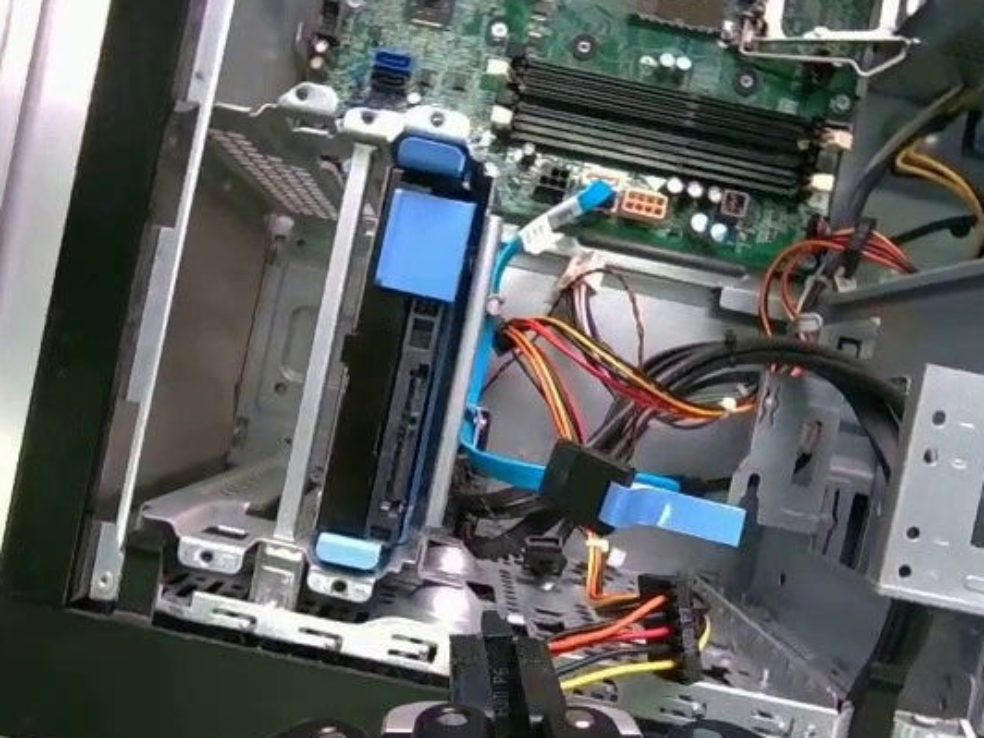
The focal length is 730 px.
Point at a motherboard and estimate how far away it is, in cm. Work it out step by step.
Position in the image: (589, 58)
Edges: (308, 44), (851, 115)
Size in pixels = √((851 - 308)² + (115 - 44)²) = 548 px
Physical size ≈ 24.6 cm
Distance = focal length × physical size / size in pixels = 730 × 24.6 / 548 = 32.8 cm
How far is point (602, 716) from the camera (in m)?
0.112
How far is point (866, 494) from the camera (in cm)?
31.6
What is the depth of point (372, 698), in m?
0.177
